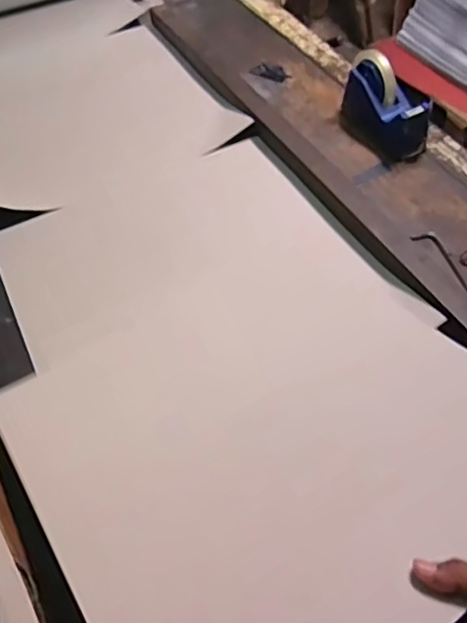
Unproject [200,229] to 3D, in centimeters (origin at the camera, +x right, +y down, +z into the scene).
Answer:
(-4.7, -11.8, 80.7)

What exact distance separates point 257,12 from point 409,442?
97.3 centimetres

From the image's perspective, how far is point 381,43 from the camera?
2.461 m

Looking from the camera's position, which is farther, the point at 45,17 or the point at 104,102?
the point at 45,17

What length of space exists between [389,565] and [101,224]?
582mm

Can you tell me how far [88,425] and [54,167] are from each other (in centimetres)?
40.0

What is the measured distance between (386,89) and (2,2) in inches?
35.37

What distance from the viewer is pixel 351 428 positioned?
72.4 cm

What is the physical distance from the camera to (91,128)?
0.937 meters

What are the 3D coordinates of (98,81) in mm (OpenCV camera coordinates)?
(-251, -427, 1030)

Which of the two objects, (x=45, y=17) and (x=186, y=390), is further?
(x=45, y=17)

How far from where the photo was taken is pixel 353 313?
0.693m

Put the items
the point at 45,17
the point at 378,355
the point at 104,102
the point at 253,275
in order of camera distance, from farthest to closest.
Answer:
1. the point at 45,17
2. the point at 104,102
3. the point at 253,275
4. the point at 378,355

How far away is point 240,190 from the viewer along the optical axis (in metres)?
0.802

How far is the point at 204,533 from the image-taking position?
769 millimetres

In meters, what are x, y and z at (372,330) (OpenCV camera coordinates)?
(0.165, 0.021, 0.686)

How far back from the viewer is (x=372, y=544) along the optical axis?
0.714 meters

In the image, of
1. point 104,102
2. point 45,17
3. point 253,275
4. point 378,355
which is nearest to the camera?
point 378,355

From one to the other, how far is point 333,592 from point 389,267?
15.85 inches

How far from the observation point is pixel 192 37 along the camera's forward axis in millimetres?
1075

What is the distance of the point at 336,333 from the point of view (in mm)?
716

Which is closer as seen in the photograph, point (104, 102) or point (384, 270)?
point (384, 270)

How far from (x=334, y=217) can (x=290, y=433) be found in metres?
0.307
